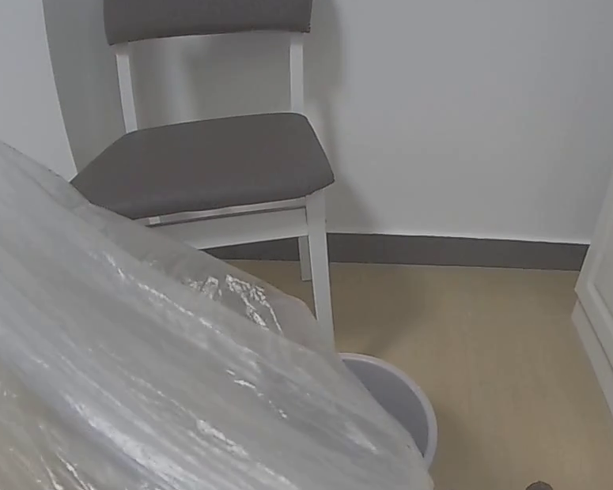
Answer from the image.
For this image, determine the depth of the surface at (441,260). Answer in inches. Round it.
43 inches from the camera.
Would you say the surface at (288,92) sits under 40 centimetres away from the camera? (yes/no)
no
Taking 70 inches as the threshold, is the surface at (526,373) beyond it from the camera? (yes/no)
no
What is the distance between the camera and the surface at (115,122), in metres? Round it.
I'd estimate 0.91 metres.
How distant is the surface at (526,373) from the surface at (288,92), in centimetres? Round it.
~81 centimetres
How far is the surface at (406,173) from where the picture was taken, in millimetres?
About 980 millimetres from the camera.
